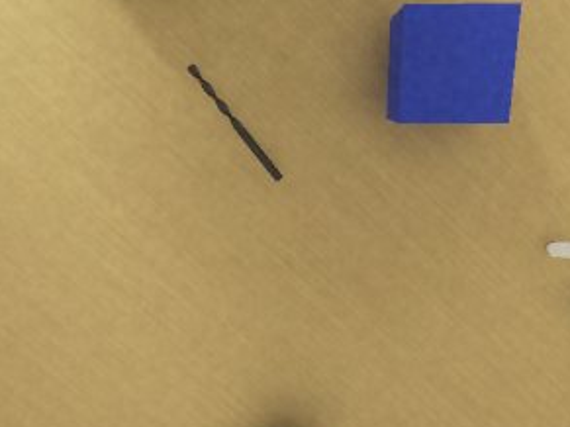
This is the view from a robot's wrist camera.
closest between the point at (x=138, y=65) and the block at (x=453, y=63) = block at (x=453, y=63)
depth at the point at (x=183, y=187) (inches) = 11
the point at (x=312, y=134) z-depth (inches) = 10
